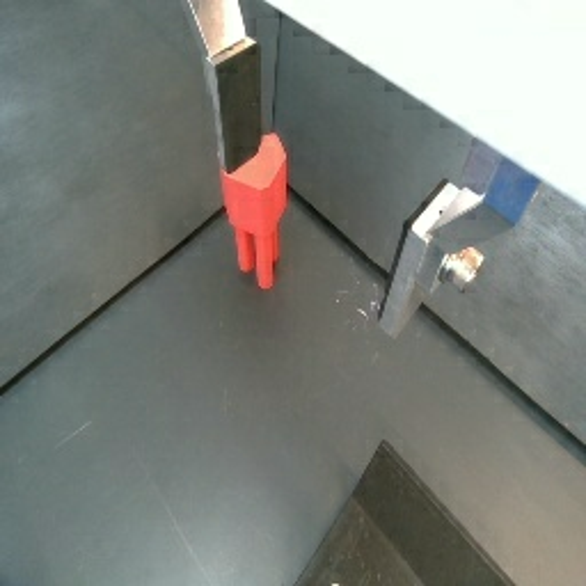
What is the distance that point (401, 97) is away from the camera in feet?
1.158

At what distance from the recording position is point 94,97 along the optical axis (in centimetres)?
33.1

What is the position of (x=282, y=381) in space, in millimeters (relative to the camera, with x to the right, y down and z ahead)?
(-3, 56, 313)

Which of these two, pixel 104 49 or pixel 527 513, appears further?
pixel 104 49

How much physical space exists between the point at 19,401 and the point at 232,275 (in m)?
0.203

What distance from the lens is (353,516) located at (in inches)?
10.10

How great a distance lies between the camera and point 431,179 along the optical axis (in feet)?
1.102

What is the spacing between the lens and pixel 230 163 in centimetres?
17.2

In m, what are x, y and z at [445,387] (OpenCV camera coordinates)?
(0.138, 0.060, 0.309)

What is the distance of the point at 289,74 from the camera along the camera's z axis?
16.61 inches

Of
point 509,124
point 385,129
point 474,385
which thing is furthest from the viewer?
point 385,129

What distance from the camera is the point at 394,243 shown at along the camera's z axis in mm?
351

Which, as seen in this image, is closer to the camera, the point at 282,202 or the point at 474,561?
the point at 474,561

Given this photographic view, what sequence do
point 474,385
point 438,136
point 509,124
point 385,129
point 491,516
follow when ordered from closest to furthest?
point 509,124 → point 491,516 → point 474,385 → point 438,136 → point 385,129

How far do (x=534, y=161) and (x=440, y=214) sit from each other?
4.3 cm

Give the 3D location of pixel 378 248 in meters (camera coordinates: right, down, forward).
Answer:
(0.093, -0.035, 0.359)

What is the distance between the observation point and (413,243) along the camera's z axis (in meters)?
0.108

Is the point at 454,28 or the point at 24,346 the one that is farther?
the point at 24,346

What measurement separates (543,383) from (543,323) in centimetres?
3.6

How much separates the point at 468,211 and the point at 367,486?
0.200 meters

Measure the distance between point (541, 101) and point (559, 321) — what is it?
0.941ft

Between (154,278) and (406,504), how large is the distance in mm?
277

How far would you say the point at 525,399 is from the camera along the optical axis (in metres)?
0.303
